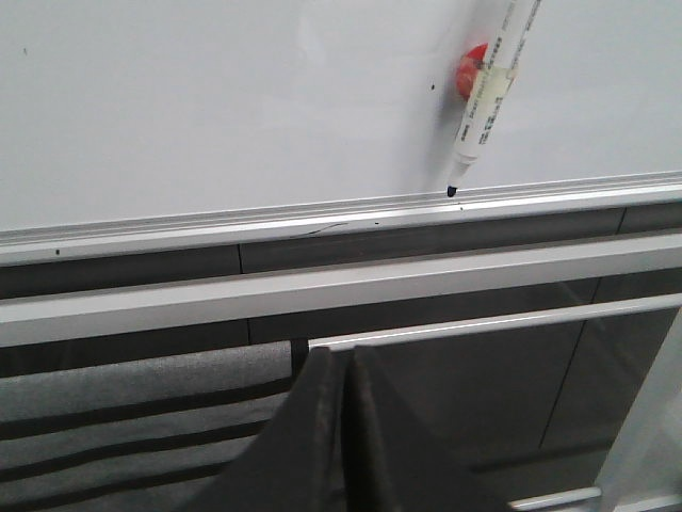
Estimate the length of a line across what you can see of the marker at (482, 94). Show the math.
Physical size ≈ 1.4 cm
Edges: (472, 90), (501, 101)
Apparent size = √((501 - 472)² + (101 - 90)²) = 31 px
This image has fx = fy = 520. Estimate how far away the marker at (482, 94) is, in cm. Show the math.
Distance = focal length · physical size / apparent size = 520 · 1.4 / 31 = 23.5 cm
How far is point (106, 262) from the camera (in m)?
0.29
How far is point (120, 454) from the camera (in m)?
0.37
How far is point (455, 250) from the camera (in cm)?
33.0
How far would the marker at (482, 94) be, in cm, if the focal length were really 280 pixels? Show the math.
Distance = focal length · physical size / apparent size = 280 · 1.4 / 31 = 12.6 cm
